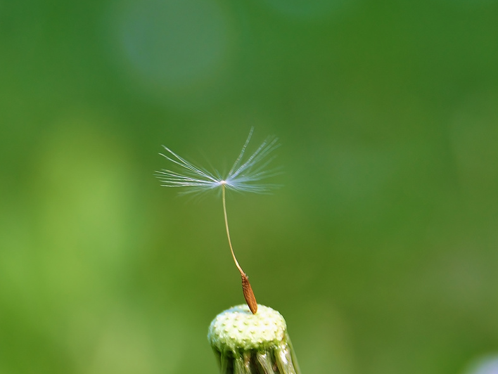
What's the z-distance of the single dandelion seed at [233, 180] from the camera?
11.8 cm
